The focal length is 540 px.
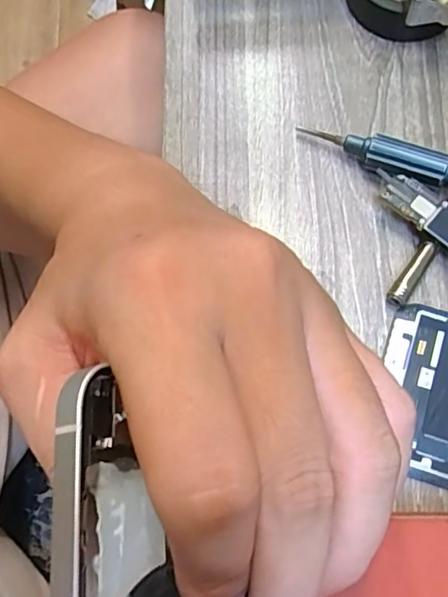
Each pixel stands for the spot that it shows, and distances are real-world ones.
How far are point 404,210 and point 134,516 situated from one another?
0.16m

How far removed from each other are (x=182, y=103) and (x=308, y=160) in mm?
67

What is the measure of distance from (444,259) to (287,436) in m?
0.14

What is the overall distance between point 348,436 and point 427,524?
0.185 feet

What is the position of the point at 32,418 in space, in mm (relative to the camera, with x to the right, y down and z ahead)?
(-49, 32, 142)

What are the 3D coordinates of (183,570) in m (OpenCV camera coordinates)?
(-0.009, 0.059, 0.114)

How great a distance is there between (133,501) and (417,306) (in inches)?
5.66

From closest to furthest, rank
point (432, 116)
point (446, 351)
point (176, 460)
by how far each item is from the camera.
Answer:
point (176, 460) → point (446, 351) → point (432, 116)

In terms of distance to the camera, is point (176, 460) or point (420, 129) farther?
point (420, 129)

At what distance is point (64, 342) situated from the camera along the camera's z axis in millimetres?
147

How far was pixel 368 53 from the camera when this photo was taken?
264mm

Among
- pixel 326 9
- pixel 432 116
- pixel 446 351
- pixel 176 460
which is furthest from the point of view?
pixel 326 9

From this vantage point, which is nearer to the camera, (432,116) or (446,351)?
(446,351)

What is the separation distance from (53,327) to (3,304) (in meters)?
0.26

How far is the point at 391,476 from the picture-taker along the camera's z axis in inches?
4.87

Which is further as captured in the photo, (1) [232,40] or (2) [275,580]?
(1) [232,40]

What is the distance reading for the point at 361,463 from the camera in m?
0.12

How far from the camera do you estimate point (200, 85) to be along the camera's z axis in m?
0.27

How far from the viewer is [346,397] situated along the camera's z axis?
12.8cm

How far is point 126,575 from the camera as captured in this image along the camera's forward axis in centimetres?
11.8

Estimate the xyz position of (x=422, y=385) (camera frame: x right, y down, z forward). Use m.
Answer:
(0.079, 0.035, 0.204)

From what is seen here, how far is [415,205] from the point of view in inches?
8.68

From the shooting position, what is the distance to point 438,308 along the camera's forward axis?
216 mm
